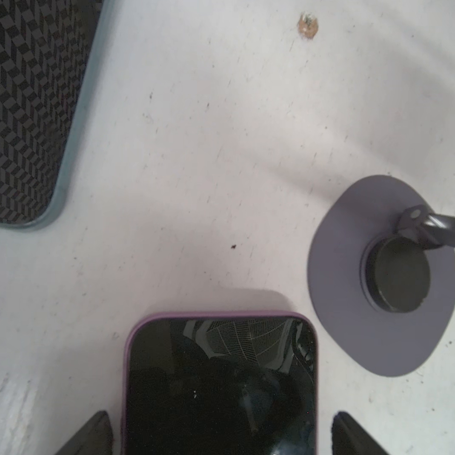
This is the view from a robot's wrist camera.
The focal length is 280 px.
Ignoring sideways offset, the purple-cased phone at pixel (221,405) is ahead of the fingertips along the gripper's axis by 0.8 cm.
